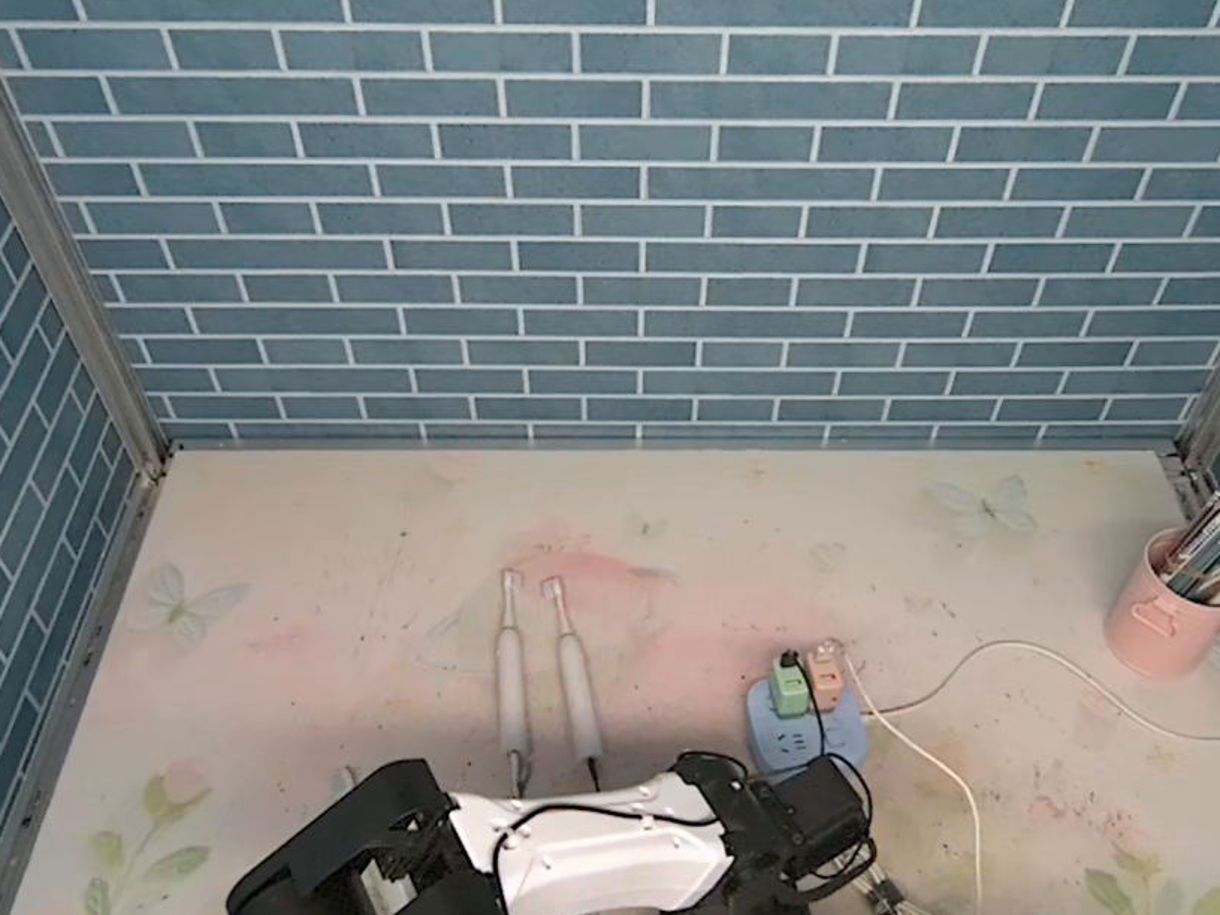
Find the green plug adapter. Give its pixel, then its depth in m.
(790, 697), 0.949 m
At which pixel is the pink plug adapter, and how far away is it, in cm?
(827, 660), 96.1 cm
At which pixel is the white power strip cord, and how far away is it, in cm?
(1128, 695), 103.6 cm
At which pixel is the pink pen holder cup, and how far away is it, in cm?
(1180, 591), 100.1 cm
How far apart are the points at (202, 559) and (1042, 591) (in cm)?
86.5
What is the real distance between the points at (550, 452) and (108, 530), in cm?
48.9
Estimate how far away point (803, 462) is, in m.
1.229
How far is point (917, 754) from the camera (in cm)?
83.7
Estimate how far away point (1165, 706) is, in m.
1.026
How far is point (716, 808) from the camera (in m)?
0.634
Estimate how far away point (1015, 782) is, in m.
0.980
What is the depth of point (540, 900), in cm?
52.9
